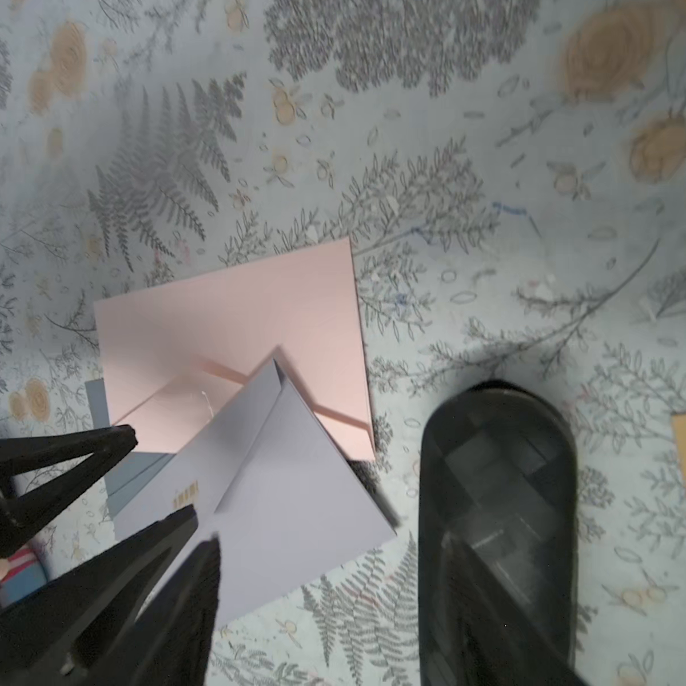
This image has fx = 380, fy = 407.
[request] Is the pink envelope located at (189, 334) still farther away than 10 centimeters along the line the tool tip is pointing? Return a boolean.
[reply] true
[request] The pink envelope located at (189, 334) left of the gripper? Return a boolean.
[reply] true
